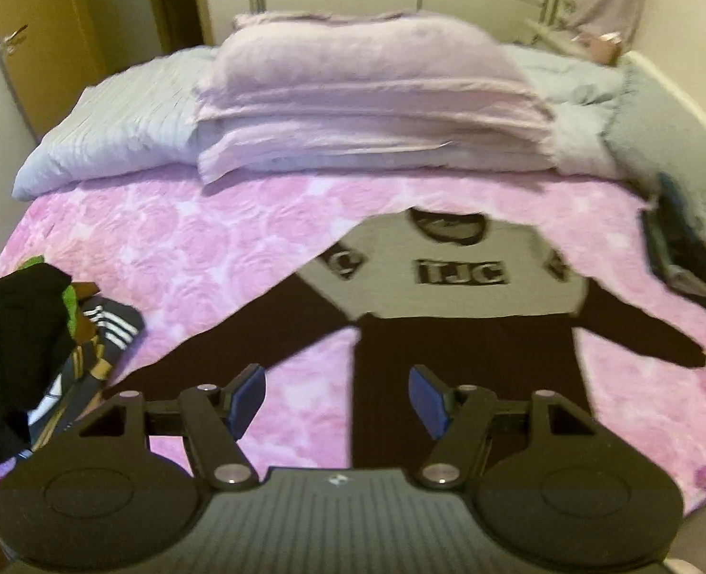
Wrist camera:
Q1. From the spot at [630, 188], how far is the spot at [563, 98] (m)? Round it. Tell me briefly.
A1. approx 0.32 metres

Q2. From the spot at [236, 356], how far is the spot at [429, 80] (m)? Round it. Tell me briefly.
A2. approx 0.58 metres

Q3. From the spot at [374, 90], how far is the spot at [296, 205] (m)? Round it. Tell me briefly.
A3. approx 0.26 metres

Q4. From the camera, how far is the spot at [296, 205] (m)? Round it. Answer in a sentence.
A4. Its depth is about 0.66 metres.

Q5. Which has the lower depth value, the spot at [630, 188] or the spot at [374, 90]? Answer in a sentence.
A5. The spot at [374, 90] is closest.

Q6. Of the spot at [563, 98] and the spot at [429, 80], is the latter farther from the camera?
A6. No

